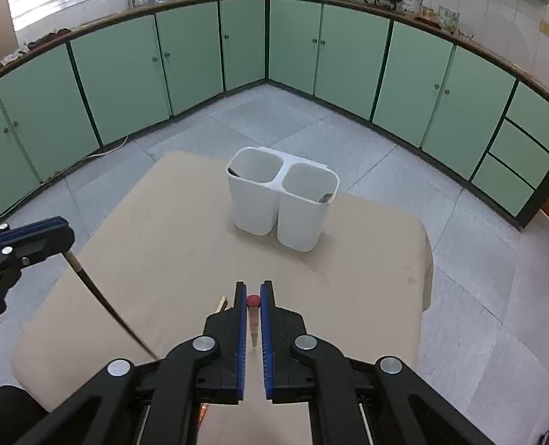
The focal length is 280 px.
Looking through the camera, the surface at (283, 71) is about 1.86 meters away.
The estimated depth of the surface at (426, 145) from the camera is 1.42 meters.
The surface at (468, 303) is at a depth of 0.91 meters.
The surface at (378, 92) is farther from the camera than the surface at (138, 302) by 1.09 meters.
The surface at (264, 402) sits 0.29 meters from the camera.
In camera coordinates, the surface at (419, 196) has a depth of 1.29 meters.
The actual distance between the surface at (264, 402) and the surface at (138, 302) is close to 0.23 meters.
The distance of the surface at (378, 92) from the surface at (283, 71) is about 0.78 meters.
